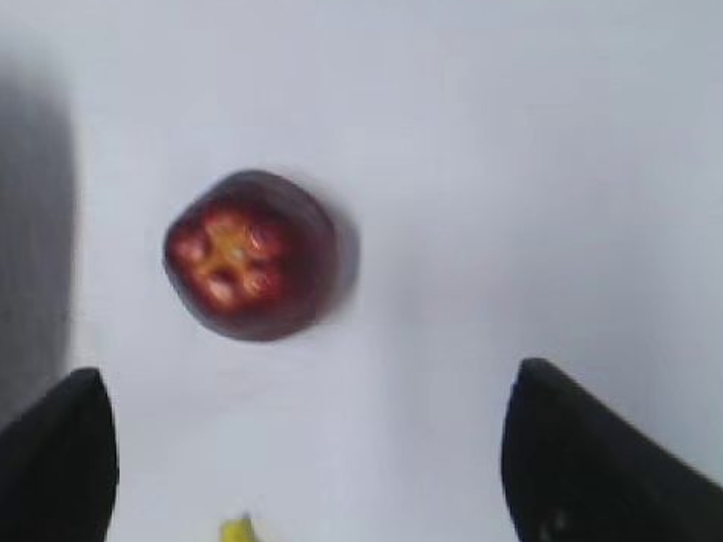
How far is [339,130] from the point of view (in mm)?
334

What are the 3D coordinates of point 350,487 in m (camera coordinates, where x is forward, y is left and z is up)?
(0.346, 0.005, -0.099)

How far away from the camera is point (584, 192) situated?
34.1 cm

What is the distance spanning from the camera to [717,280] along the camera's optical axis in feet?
1.134

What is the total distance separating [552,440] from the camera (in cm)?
10.3

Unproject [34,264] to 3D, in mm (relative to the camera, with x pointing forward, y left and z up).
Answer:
(332, 147, 3)

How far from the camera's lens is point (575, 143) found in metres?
0.339

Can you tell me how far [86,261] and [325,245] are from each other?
11.7cm

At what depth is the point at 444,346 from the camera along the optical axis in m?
0.343

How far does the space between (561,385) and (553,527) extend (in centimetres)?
2.0

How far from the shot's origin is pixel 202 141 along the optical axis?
1.089ft

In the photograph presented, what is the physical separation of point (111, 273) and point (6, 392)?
7.3cm

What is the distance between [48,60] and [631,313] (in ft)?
0.927

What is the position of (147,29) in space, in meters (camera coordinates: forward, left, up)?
(0.328, 0.094, 0.106)

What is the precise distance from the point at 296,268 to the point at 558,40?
16.3 cm

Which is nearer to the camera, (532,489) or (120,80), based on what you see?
(532,489)

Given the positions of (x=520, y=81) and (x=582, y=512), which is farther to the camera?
(x=520, y=81)

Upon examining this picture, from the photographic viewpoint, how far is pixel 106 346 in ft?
1.102

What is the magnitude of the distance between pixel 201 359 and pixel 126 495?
0.237 ft

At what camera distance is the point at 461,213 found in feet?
1.112
